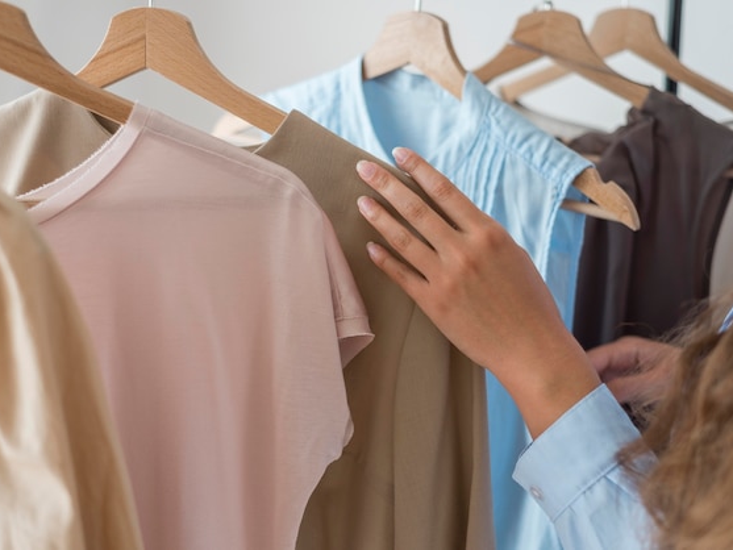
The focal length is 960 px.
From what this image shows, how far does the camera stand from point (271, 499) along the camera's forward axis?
2.04ft

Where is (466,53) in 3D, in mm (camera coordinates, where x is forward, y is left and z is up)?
(1549, -161, 358)

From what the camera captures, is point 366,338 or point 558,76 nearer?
point 366,338

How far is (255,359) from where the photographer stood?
616mm

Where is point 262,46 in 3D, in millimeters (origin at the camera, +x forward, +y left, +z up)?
(1473, 160, 351)

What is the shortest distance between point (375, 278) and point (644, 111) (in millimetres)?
466

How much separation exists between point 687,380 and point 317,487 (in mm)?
272

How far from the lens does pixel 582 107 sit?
5.07 feet

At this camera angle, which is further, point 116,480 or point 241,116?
point 241,116

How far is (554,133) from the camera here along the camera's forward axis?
3.81ft

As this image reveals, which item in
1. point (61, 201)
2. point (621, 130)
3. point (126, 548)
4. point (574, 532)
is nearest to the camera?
point (126, 548)

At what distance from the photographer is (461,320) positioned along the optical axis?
0.64 meters

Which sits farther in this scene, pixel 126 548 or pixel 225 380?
pixel 225 380

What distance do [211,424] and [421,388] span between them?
0.15 meters

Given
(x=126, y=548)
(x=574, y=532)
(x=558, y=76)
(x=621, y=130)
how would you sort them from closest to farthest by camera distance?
(x=126, y=548), (x=574, y=532), (x=621, y=130), (x=558, y=76)

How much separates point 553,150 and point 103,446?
20.0 inches

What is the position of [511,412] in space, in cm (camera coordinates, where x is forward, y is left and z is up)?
(86, -13, -12)

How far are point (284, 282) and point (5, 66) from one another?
21 centimetres

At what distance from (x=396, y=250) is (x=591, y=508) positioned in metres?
0.22

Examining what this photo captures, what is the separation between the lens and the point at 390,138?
95 cm

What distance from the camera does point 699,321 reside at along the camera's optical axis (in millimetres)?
660

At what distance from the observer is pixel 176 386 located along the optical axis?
0.59 meters

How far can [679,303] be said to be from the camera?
0.99 meters
